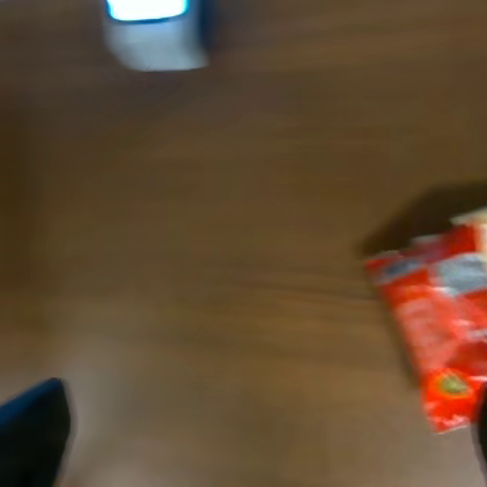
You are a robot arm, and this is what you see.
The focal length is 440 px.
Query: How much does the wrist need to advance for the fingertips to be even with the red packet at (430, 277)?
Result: 10.3 inches
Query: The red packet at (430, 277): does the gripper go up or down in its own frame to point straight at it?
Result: Down
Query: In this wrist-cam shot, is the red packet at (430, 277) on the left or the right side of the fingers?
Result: Right
